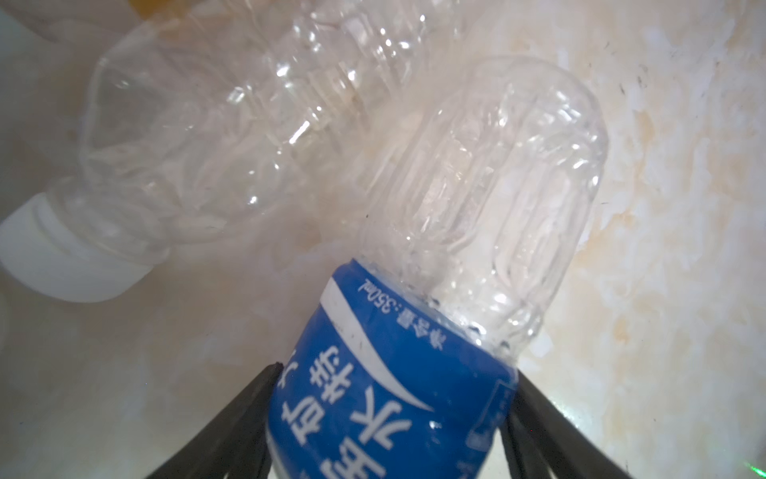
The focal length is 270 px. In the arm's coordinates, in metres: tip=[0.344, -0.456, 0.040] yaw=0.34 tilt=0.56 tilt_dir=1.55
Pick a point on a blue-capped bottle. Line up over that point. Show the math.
Blue-capped bottle: at (392, 398)
Going straight down, the gripper lands at: (385, 382)
Error right in the image ≈ -0.006 m (as if seen from straight overhead; perspective puts the point's pixel right of the landing spot)
Error up in the image ≈ 0.015 m (as if seen from straight overhead; perspective puts the point's pixel below the landing spot)
Image right, in the arm's axes = (cos(yaw), sin(yaw)) = (cos(0.34), sin(0.34)) = (0.943, 0.333)
Image up, in the arm's axes = (-sin(yaw), cos(yaw)) = (-0.333, 0.943)
Move = error right * image right + error up * image up = -0.006 * (0.943, 0.333) + 0.015 * (-0.333, 0.943) = (-0.011, 0.012) m
Target = tip + move = (0.344, -0.456) + (-0.011, 0.012) = (0.333, -0.444) m
Distance to move = sqrt((-0.011)^2 + 0.012^2) = 0.016 m
Lined up before the move (within 0.02 m)? 0.016 < 0.02, so yes
